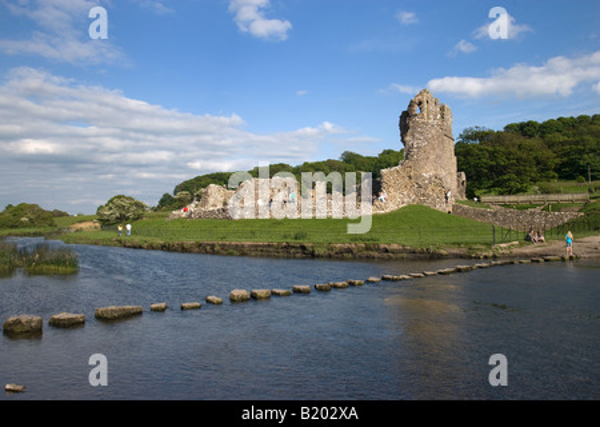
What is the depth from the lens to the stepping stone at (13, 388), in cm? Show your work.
Opposite edges: (4, 387), (25, 389)
Real span parallel to the image plane ≈ 35.2 cm
Apparent span = √((25 − 4)² + (389 − 387)²) = 21 px
Focal length ≈ 470 px
Depth = focal length × real span / apparent span = 470 × 35.2 / 21 = 787.8 cm
